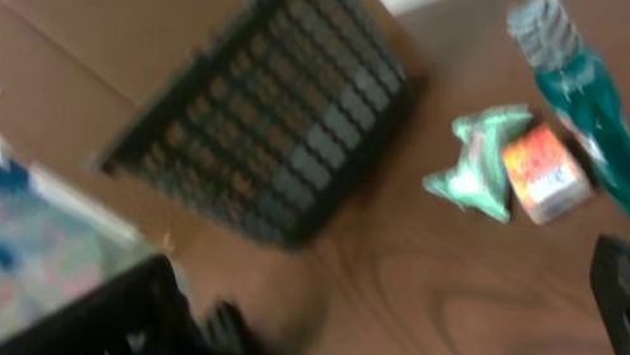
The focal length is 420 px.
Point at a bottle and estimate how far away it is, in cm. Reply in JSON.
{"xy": [573, 78], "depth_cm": 23.3}
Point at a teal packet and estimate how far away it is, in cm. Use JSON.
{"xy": [473, 184], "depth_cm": 38.1}
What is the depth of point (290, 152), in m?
0.538
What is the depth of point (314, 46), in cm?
54.2
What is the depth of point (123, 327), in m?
0.074
